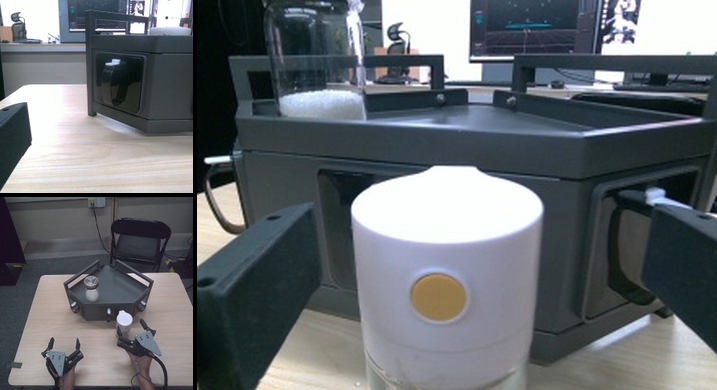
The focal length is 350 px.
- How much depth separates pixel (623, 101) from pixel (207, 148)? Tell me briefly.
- Around 0.61 meters deeper.
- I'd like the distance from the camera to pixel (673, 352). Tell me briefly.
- Roughly 0.20 meters from the viewpoint.
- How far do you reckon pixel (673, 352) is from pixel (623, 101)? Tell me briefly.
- approx 0.73 meters
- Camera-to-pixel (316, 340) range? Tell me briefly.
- Approximately 0.21 meters.
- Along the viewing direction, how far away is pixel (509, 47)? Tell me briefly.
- Its depth is about 1.82 meters.
